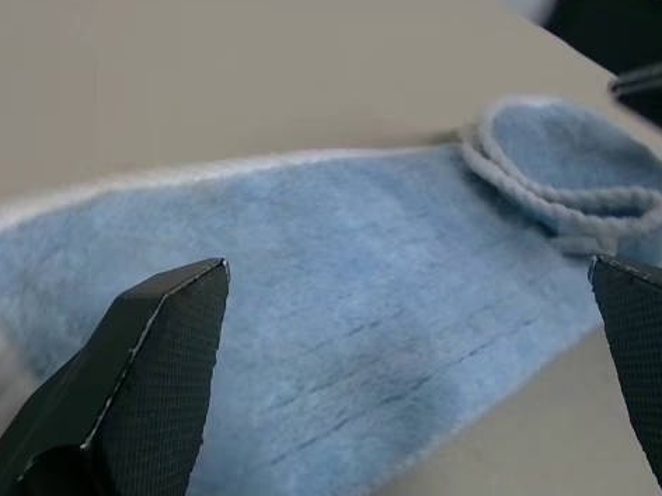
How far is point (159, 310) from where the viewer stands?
0.246 feet

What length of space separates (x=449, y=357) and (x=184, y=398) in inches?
3.78

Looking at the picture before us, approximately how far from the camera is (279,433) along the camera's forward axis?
0.122 meters

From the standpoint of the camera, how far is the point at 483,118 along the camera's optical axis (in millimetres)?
256

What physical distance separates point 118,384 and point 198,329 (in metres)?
0.028

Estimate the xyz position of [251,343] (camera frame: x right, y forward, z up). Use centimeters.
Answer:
(-1.9, 13.8, -2.4)

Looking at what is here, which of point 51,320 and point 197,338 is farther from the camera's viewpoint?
point 51,320

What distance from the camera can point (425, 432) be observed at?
0.138 metres

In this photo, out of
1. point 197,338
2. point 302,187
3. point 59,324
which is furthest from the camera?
point 302,187

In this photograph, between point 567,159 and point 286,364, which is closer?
point 286,364

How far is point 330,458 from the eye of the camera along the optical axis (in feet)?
0.403

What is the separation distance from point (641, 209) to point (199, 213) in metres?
0.176

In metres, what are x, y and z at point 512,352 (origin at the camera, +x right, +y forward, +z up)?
(0.057, 0.171, -0.033)

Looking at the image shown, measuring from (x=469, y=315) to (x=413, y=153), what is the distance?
0.096 meters

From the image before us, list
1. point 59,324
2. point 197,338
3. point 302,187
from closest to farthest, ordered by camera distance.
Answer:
point 197,338
point 59,324
point 302,187

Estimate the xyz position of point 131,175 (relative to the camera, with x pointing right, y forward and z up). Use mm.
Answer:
(-62, 174, 23)

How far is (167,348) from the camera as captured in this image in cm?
7.6

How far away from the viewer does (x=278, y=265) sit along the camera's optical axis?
0.536ft

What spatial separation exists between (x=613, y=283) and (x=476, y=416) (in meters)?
0.067

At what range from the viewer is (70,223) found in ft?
0.486

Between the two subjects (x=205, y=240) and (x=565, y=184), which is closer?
(x=205, y=240)

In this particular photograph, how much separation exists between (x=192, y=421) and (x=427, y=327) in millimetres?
95

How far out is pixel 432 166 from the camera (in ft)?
0.798
